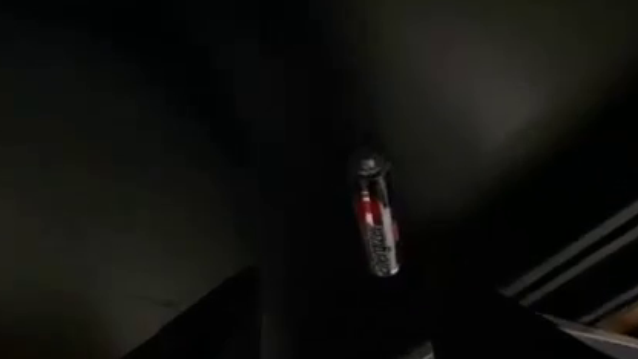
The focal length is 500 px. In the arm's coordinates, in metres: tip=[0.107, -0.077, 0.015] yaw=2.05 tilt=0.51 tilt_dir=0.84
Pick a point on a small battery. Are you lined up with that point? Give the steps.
Small battery: at (373, 207)
Spot straight below the gripper: (309, 194)
Gap right in the picture: about 0.015 m
Gap up in the picture: about -0.001 m
Picture right, in the arm's axes = (cos(yaw), sin(yaw)) = (cos(2.05), sin(2.05)) = (-0.461, 0.887)
Picture up, in the arm's axes = (-sin(yaw), cos(yaw)) = (-0.887, -0.461)
Move = gap right * picture right + gap up * picture up = 0.015 * (-0.461, 0.887) + (-0.001) * (-0.887, -0.461) = (-0.006, 0.014) m
Target = tip + move = (0.107, -0.077) + (-0.006, 0.014) = (0.101, -0.063) m
Length of the move = sqrt((-0.006)^2 + 0.014^2) = 0.015 m
Lined up (within 0.02 m)? 0.015 < 0.02, so yes
